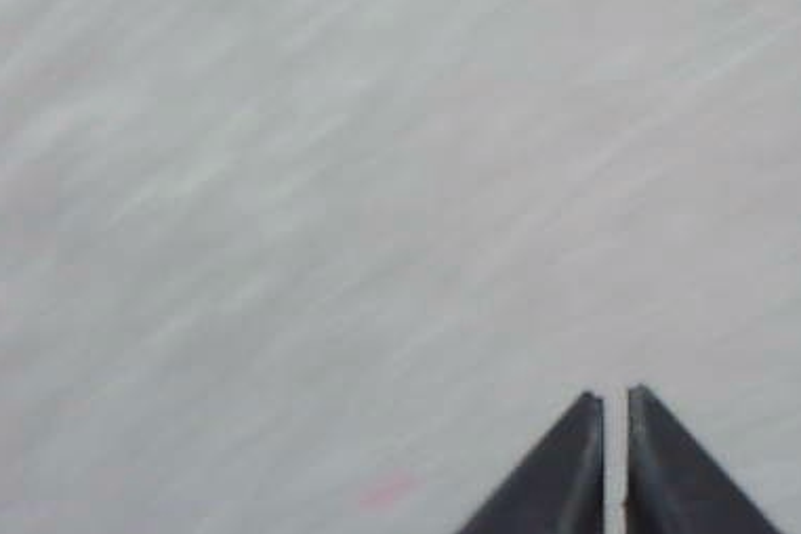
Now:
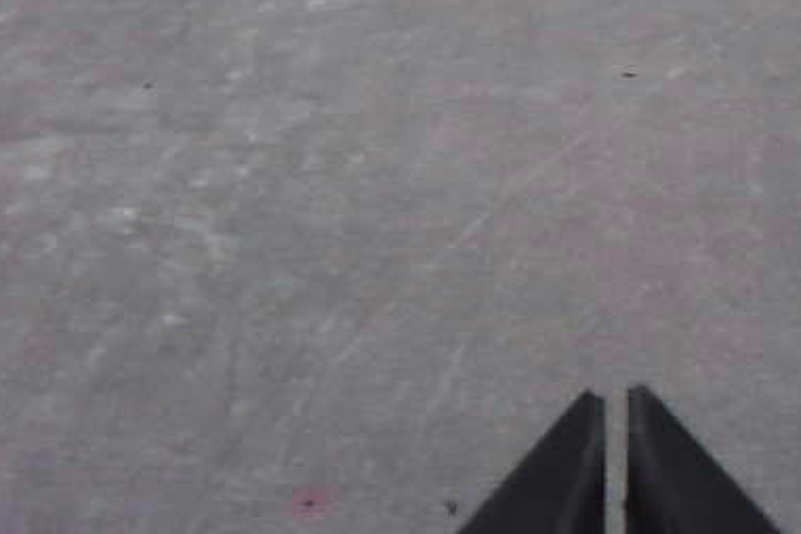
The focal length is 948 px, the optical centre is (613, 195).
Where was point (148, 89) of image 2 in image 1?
[210, 48]
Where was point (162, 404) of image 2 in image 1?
[237, 386]
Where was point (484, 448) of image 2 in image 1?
hidden
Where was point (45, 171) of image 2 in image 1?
[114, 132]
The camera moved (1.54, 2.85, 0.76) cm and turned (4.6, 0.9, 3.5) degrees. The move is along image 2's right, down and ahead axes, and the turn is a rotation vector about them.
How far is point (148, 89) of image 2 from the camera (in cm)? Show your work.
Match in image 1: (210, 48)
Lens distortion: small
Without the rotation = (210, 48) rotated by (-4.6, -0.9, -3.5) degrees = (190, 150)
Parallax in y = 150 - 89 = 61 px
Pixels from centre = 150 - 195 = -45 px
Depth = (focal length · move down - pixels from centre · move ahead) / parallax = (948 · 2.85 - (-45) · 0.76) / 61 = (2701.8 - (-34.2)) / 61 = 2736 / 61 = 44.9 cm
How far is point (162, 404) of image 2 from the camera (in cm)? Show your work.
Match in image 1: (237, 386)
Lens distortion: small
Without the rotation = (237, 386) rotated by (-4.6, -0.9, -3.5) degrees = (227, 492)
Parallax in y = 492 - 404 = 88 px
Pixels from centre = 492 - 195 = 297 px
Depth = (focal length · move down - pixels from centre · move ahead) / parallax = (948 · 2.85 - 297 · 0.76) / 88 = (2701.8 - 225.72) / 88 = 2476.08 / 88 = 28.1 cm
